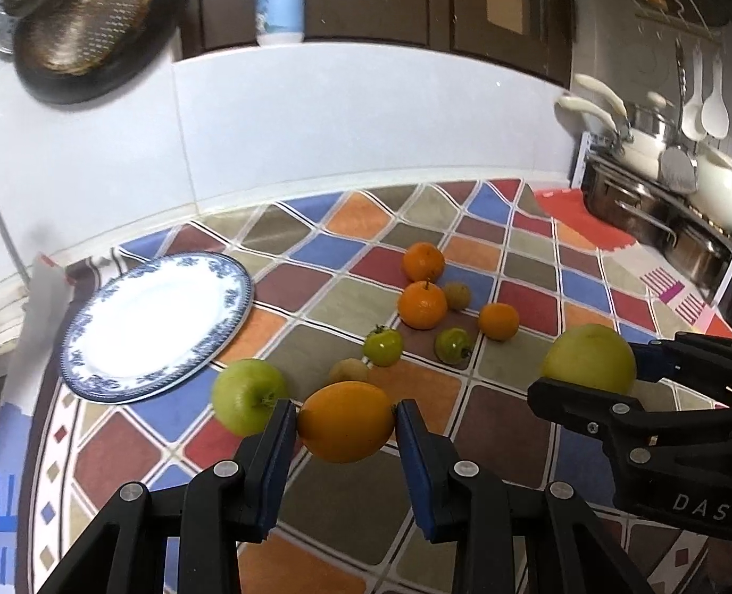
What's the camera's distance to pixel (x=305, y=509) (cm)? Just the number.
15.3
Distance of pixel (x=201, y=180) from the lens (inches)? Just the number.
14.0
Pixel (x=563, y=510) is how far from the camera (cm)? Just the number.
5.2
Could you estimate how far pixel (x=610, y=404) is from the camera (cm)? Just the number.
9.4
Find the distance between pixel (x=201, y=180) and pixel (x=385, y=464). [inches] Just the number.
14.7
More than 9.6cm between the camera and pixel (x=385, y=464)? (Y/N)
Y.
